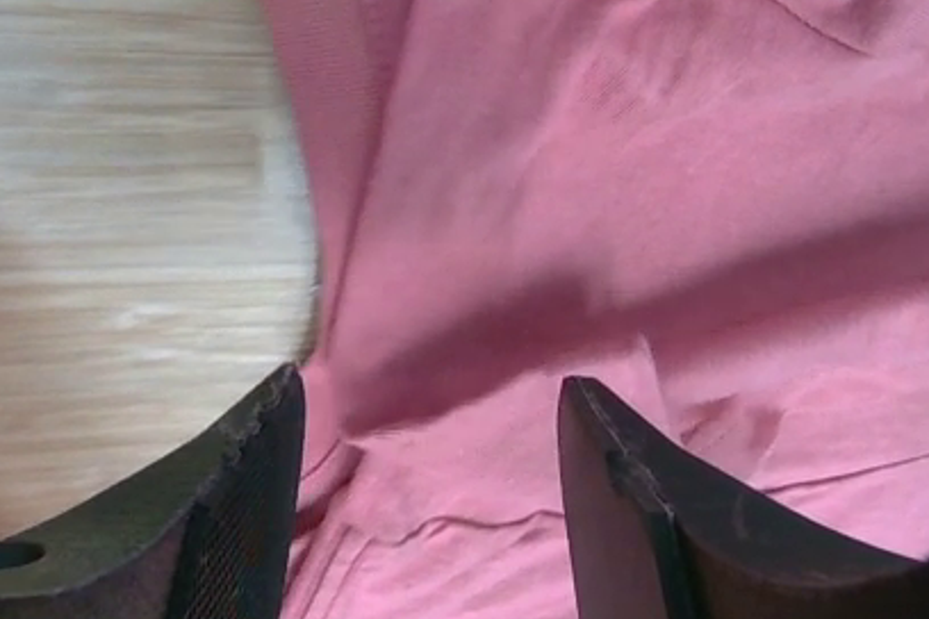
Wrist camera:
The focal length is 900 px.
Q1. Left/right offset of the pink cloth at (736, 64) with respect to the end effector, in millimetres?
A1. Right by 55 mm

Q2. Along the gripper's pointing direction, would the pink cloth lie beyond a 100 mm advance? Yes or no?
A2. No

